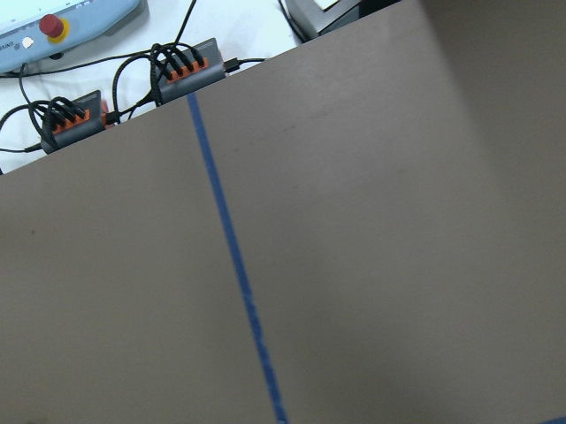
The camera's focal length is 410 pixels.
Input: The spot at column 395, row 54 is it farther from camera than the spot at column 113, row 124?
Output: no
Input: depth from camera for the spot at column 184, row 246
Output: 16.8in
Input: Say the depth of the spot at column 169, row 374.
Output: 16.2in
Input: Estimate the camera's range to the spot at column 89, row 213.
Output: 17.5in
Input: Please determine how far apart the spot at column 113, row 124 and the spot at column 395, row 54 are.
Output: 13.5in
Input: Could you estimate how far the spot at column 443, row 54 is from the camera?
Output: 16.5in
